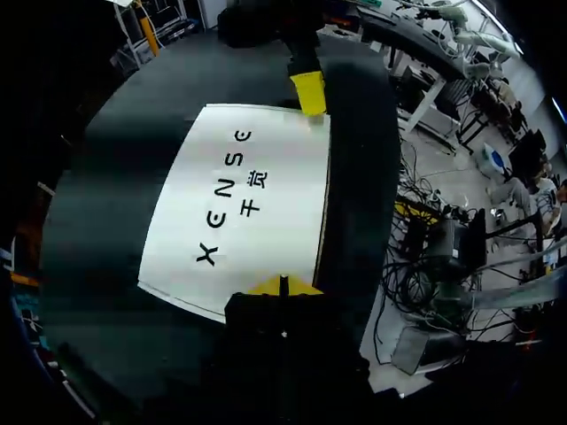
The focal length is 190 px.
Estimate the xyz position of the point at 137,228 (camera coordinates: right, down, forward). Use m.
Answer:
(-0.171, 0.024, 0.168)

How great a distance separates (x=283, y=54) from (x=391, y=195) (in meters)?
0.336

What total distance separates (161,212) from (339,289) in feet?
0.567

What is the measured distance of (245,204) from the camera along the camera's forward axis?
0.136 metres

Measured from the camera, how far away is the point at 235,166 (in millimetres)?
146

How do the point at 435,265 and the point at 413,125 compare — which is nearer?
the point at 435,265

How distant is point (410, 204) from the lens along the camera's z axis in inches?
38.38

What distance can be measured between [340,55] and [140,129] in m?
0.427

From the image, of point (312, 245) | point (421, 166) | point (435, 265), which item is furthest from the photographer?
point (421, 166)

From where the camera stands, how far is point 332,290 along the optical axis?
6.17 inches

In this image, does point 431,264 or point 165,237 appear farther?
point 431,264

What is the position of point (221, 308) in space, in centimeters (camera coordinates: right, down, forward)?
(-4.6, 7.3, 11.6)

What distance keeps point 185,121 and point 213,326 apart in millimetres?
257

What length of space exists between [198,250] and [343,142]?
0.192 m

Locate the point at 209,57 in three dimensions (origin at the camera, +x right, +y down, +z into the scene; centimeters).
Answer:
(-16.8, -33.4, 29.0)

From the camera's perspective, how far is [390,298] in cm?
72.8

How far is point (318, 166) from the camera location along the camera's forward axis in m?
0.150

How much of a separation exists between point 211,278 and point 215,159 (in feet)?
0.315

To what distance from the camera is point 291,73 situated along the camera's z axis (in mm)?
118

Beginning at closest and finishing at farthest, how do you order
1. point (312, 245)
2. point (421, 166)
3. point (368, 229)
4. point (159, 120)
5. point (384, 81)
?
point (312, 245), point (368, 229), point (159, 120), point (384, 81), point (421, 166)

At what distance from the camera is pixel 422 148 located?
119.2cm

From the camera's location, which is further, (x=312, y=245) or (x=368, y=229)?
(x=368, y=229)

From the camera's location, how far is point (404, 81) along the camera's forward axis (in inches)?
48.29
